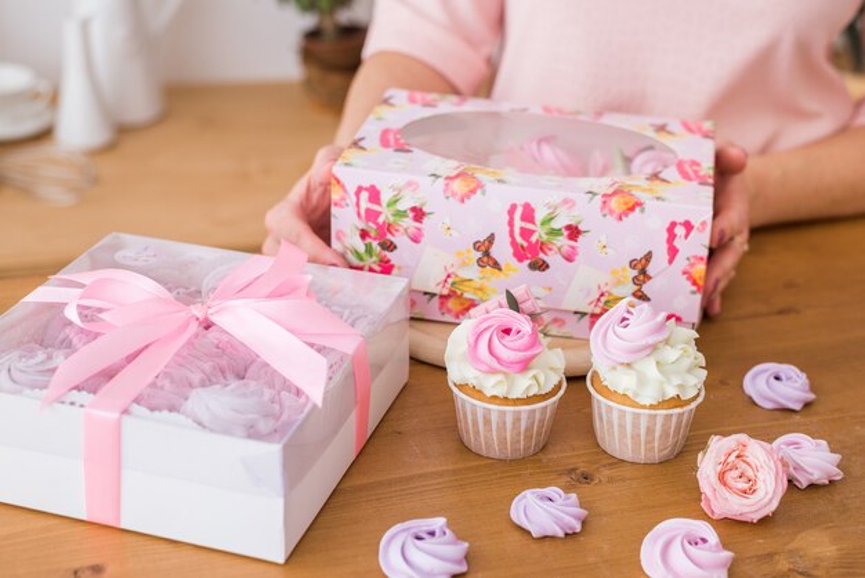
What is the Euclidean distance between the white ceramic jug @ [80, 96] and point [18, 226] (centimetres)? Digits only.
20.3
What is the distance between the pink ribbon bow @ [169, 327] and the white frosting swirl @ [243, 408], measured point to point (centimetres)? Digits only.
9.1
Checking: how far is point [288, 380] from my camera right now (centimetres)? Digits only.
97.3
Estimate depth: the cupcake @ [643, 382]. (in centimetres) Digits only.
100.4
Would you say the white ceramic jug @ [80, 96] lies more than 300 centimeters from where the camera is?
no
